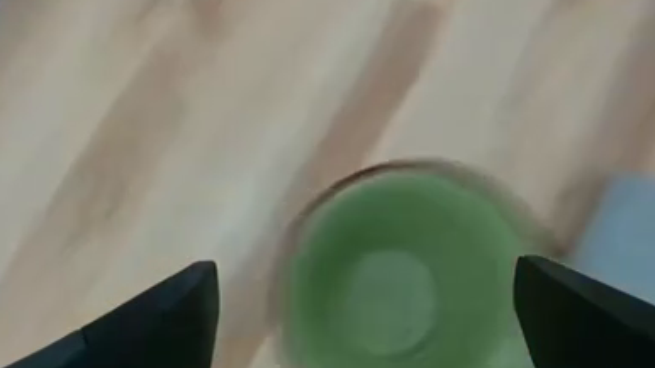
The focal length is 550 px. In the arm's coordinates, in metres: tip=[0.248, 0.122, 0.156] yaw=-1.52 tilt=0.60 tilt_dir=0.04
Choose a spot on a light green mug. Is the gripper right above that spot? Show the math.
Light green mug: at (397, 299)
Where the gripper would land: (345, 298)
Gap right in the picture ≈ 0.016 m
Gap up in the picture ≈ -0.001 m
Picture right, in the arm's axes = (cos(yaw), sin(yaw)) = (cos(-1.52), sin(-1.52)) = (0.051, -0.999)
Picture up, in the arm's axes = (-sin(yaw), cos(yaw)) = (0.999, 0.051)
Move = gap right · picture right + gap up · picture up = 0.016 · (0.051, -0.999) + (-0.001) · (0.999, 0.051) = (0.000, -0.016) m
New position = tip + move = (0.248, 0.122) + (0.000, -0.016) = (0.248, 0.106) m
Length of the move = √(0.000² + (-0.016)²) = 0.016 m
Lined up (within 0.02 m)? 0.016 < 0.02, so yes
